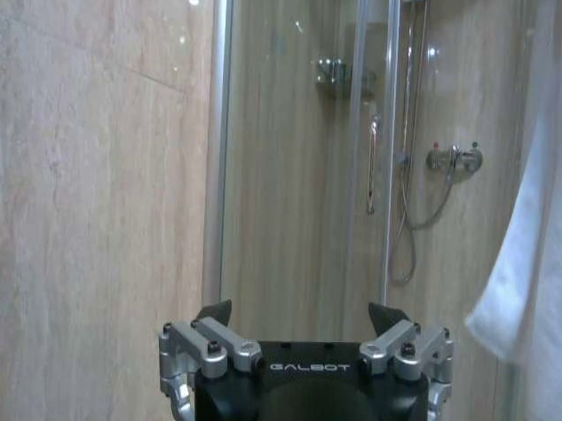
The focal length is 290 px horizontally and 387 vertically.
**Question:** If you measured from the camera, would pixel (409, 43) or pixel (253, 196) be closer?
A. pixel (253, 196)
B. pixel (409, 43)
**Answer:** A.

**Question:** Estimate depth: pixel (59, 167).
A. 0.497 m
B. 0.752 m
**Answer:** A.

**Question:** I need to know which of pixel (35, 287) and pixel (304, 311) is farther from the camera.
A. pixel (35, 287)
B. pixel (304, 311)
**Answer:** B.

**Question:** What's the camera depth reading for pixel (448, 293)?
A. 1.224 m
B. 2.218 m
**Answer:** A.

